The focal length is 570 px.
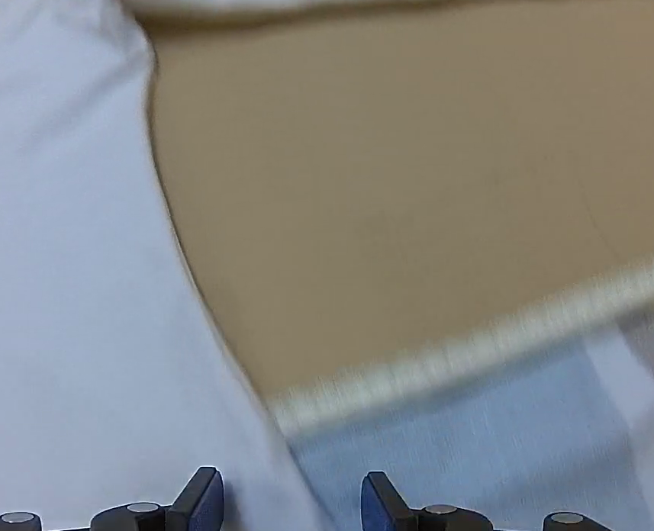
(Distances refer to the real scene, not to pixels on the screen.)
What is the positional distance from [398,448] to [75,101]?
264 mm

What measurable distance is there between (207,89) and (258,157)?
0.226ft

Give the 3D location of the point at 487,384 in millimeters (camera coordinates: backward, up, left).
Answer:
(-180, -38, -53)

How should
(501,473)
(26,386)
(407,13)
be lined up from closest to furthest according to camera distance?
1. (501,473)
2. (26,386)
3. (407,13)

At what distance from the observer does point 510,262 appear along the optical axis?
208mm

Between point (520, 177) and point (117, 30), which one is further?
point (117, 30)

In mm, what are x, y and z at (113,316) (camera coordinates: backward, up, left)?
(-217, -19, 85)

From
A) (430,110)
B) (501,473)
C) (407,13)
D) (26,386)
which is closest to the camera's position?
(501,473)

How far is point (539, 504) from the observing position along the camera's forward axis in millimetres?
155

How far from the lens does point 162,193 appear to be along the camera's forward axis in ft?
0.831

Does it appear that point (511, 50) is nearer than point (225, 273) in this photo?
No

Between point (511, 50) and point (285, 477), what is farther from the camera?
point (511, 50)

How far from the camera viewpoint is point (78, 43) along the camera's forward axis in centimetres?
32.2

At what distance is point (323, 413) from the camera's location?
18.2 centimetres

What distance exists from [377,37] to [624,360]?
0.713 ft

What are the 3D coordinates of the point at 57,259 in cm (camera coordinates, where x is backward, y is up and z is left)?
(-23.9, 0.5, 12.1)

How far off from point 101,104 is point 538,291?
247 millimetres

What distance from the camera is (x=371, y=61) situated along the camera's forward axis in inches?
11.44

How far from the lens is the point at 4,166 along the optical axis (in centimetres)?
28.4

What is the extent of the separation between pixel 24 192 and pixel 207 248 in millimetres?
120

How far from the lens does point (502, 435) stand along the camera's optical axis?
0.557 ft

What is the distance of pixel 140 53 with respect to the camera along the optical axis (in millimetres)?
317

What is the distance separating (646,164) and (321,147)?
150mm
